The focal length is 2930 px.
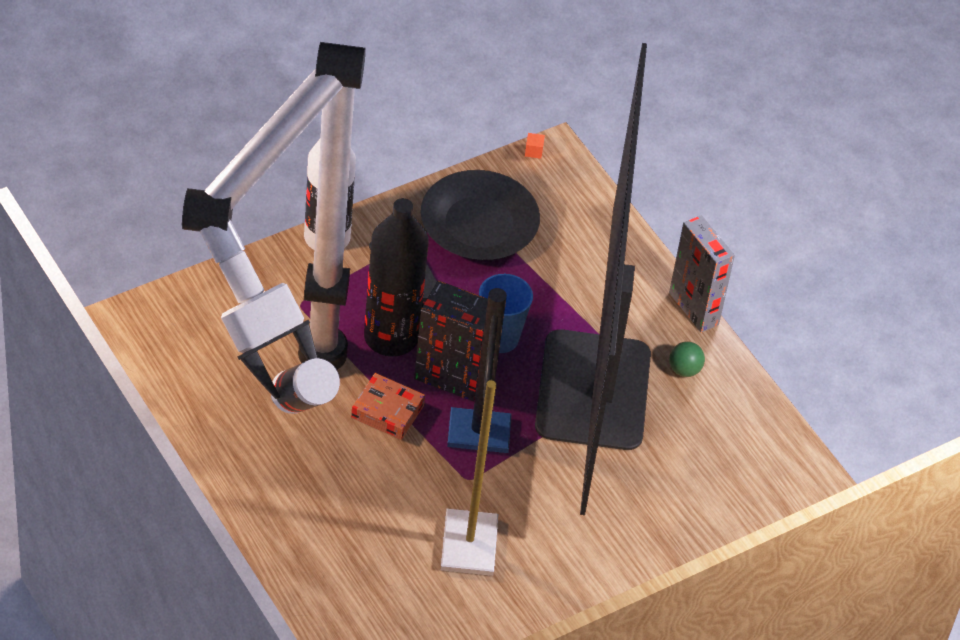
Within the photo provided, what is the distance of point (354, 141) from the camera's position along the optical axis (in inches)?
230.93

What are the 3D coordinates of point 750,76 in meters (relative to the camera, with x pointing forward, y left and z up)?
(6.073, -0.560, 0.504)

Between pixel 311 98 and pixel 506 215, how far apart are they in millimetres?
818

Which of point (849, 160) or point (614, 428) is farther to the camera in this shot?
point (849, 160)

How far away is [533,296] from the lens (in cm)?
475.0

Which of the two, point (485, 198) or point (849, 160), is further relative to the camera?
point (849, 160)

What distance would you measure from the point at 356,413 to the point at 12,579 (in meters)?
0.915

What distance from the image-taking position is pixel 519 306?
4658 mm

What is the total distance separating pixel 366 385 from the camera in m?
4.606

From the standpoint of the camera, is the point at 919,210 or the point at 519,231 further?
the point at 919,210

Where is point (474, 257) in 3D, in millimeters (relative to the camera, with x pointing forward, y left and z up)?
(4762, 9, 102)

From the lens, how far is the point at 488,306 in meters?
4.317

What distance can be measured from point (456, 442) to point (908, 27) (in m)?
2.083

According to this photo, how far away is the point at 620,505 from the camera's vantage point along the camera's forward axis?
4.498 metres

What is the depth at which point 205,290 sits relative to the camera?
4.702 metres

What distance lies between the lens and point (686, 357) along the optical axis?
462.8 cm

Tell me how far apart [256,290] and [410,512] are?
1.750ft
